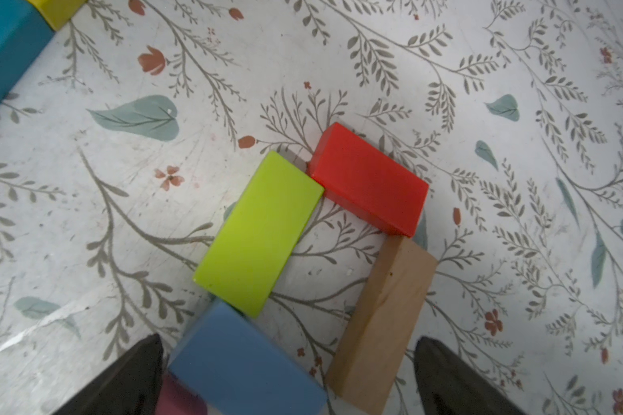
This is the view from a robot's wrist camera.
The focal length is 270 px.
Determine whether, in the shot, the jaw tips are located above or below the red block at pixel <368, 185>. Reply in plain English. The jaw tips appear below the red block at pixel <368, 185> in the shot.
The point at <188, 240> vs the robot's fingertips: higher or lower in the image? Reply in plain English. The point at <188, 240> is higher in the image.
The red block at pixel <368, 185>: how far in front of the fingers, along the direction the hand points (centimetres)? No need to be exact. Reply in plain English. Looking down the gripper's axis, the fingertips are behind the red block at pixel <368, 185> by 6 cm.
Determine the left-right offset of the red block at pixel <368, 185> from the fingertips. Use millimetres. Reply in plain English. Lining my fingers up with the red block at pixel <368, 185> takes a sideways move of 35 mm to the right.
